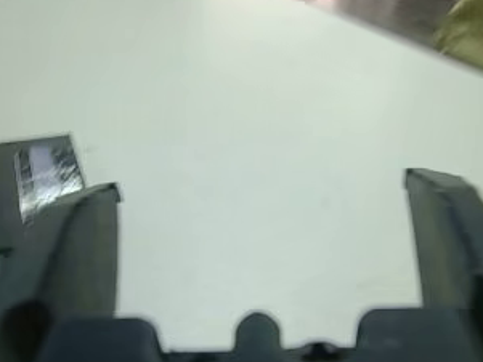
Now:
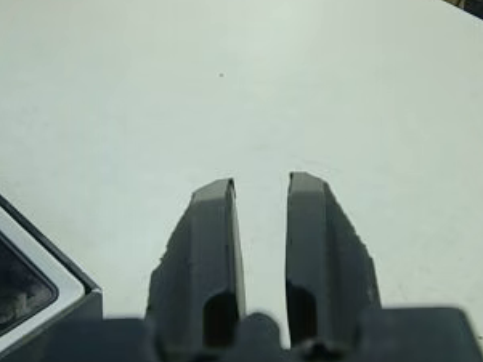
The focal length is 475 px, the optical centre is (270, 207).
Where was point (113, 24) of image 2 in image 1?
[220, 153]
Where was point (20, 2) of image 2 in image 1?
[142, 136]
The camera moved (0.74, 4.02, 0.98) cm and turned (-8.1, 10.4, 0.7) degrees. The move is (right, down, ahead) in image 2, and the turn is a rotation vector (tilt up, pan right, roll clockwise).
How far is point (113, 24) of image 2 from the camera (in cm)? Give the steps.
Match in image 1: (220, 153)
Lens distortion: small
Without the rotation = (220, 153) rotated by (8.1, -10.4, -0.7) degrees = (126, 81)
Disparity in y = 81 − 24 = 57 px
Pixels from centre = 81 − 207 = -126 px
Depth = (focal length × move down − pixels from centre × move ahead) ÷ disparity = (475 × 4.02 − (-126) × 0.98) ÷ 57 = (1909.5 − (-123.48)) ÷ 57 = 2032.98 ÷ 57 = 35.7 cm
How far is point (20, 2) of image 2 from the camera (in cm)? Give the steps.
Match in image 1: (142, 136)
Lens distortion: small
Without the rotation = (142, 136) rotated by (8.1, -10.4, -0.7) degrees = (36, 60)
Disparity in y = 60 − 2 = 58 px
Pixels from centre = 60 − 207 = -147 px
Depth = (focal length × move down − pixels from centre × move ahead) ÷ disparity = (475 × 4.02 − (-147) × 0.98) ÷ 58 = (1909.5 − (-144.06)) ÷ 58 = 2053.56 ÷ 58 = 35.4 cm
